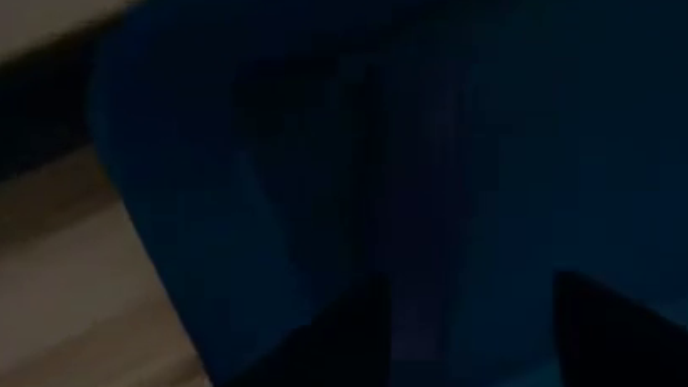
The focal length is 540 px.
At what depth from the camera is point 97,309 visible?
15.4cm

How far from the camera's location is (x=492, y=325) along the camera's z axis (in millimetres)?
158

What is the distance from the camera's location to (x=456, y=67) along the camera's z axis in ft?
0.486

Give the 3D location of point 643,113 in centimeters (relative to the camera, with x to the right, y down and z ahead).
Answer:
(9.0, -2.4, 15.3)

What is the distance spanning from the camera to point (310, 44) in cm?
14.2

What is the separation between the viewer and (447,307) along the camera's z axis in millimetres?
156

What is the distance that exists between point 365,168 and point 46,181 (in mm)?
82

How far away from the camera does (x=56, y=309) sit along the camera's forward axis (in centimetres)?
15.4

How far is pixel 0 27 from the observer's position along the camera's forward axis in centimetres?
14.3

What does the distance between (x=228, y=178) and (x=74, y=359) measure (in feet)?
0.213

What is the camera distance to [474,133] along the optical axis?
15.1 cm

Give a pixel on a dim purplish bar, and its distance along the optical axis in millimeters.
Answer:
(422,258), 154 millimeters

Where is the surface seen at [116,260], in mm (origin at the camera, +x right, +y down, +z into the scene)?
(-60, 18, 153)

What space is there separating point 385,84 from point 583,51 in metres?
0.059

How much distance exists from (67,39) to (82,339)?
78 millimetres
